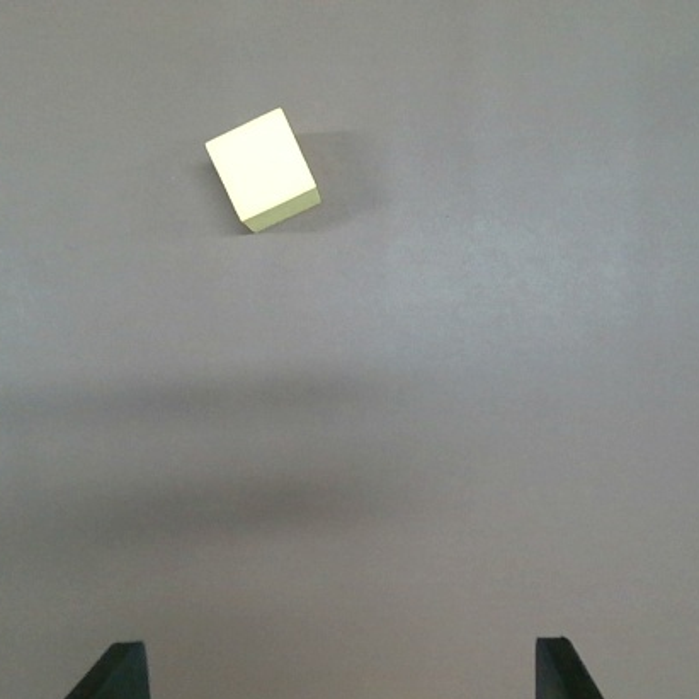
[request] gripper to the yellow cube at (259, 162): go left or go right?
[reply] Left.
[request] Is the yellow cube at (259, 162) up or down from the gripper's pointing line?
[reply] Up.
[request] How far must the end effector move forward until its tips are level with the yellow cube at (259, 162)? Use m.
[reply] ~0.330 metres.
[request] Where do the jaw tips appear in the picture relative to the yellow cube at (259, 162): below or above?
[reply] Below.
